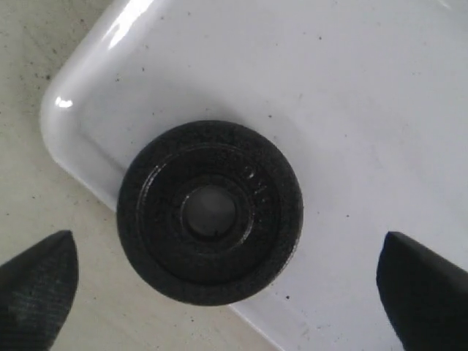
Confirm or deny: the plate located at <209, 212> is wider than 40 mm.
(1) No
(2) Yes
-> (2)
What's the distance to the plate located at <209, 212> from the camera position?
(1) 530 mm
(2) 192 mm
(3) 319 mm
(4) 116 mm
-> (2)
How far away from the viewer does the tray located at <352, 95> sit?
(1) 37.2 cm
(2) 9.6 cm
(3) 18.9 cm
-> (3)
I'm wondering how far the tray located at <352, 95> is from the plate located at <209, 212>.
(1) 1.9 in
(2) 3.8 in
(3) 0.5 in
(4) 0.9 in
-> (2)
